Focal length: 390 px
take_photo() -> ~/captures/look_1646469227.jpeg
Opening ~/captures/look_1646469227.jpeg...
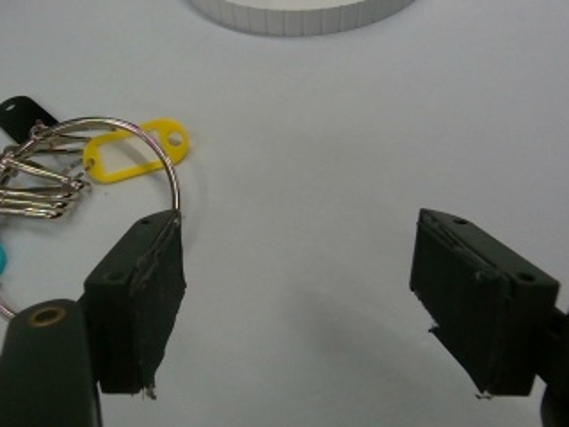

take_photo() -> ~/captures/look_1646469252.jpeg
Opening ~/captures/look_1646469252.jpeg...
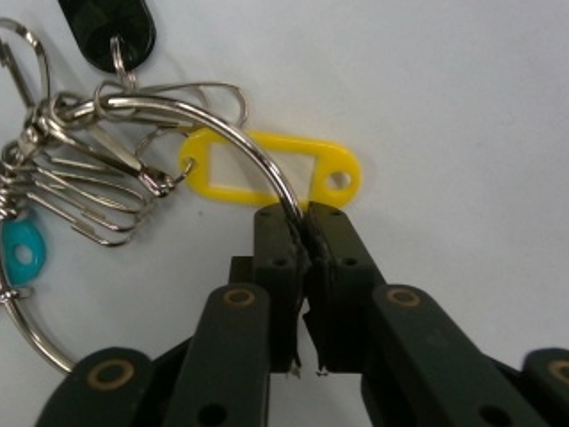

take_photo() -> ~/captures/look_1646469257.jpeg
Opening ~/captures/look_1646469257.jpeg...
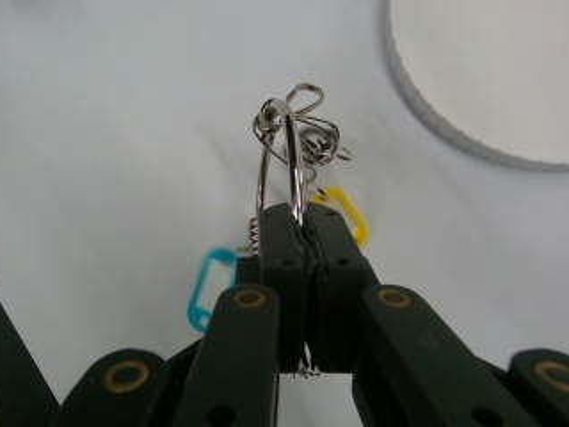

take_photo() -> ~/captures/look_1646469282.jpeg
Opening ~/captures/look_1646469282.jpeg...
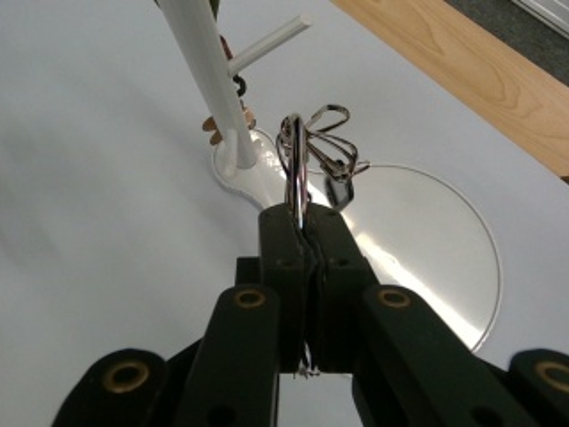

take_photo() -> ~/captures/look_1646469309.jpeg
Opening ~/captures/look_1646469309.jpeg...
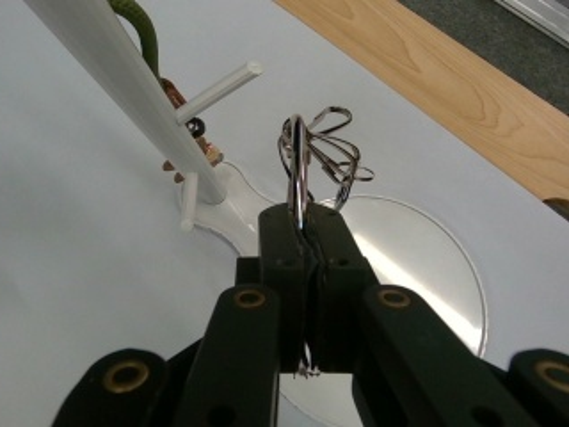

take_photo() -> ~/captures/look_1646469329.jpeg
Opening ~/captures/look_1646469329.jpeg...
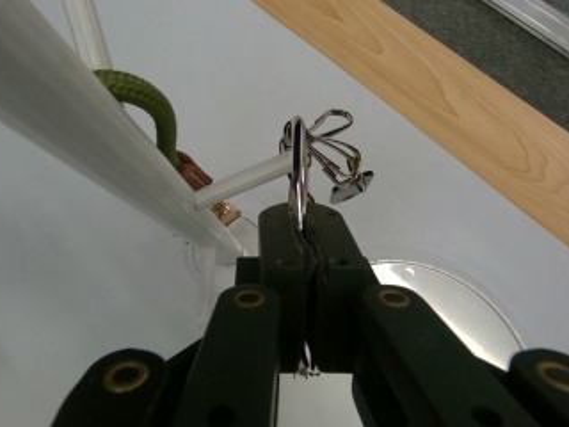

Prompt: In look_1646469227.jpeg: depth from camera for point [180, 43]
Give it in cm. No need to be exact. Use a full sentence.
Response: Point [180, 43] is at a depth of 22cm.

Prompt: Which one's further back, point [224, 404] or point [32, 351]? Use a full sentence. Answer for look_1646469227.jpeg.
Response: From the camera's viewpoint, the farther of point [224, 404] and point [32, 351] is point [224, 404].

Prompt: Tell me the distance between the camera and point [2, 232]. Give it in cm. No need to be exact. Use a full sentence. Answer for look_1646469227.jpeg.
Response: Looking through the camera, point [2, 232] is about 16cm away.

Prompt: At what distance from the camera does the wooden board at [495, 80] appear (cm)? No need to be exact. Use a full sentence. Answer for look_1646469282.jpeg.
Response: The z-distance from the camera to the wooden board at [495, 80] is 37cm.

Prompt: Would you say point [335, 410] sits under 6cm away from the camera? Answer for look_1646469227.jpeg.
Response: no

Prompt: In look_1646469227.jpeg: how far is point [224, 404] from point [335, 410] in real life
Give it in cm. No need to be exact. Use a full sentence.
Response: The distance separating point [335, 410] and point [224, 404] is roughly 4cm.

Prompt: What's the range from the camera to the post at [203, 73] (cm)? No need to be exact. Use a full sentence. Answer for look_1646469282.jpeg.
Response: The z-distance from the camera to the post at [203, 73] is 20cm.

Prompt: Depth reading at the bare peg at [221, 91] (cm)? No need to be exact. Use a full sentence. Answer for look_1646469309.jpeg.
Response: The bare peg at [221, 91] lies at roughly 17cm from the camera.

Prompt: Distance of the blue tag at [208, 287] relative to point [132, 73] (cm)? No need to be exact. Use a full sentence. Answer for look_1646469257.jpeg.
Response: The straight-line distance between point [132, 73] and the blue tag at [208, 287] is 14cm.

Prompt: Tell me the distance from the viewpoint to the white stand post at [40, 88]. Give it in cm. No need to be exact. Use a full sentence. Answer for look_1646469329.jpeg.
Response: The camera depth at the white stand post at [40, 88] is 7cm.

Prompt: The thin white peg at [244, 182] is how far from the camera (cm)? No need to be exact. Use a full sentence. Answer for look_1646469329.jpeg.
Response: The image puts the thin white peg at [244, 182] at a depth of 14cm.

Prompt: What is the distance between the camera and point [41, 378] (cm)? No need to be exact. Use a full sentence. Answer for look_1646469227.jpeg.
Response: The distance between the camera and point [41, 378] comes out to 5cm.

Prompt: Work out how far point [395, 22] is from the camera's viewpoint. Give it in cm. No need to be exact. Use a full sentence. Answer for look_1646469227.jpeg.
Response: The camera depth at point [395, 22] is 22cm.

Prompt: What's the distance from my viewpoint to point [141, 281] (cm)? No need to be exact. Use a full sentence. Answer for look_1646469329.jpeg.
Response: Seen from the camera, point [141, 281] lies at a depth of 29cm.

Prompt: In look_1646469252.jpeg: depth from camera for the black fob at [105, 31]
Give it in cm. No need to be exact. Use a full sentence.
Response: Looking through the camera, the black fob at [105, 31] is about 10cm away.

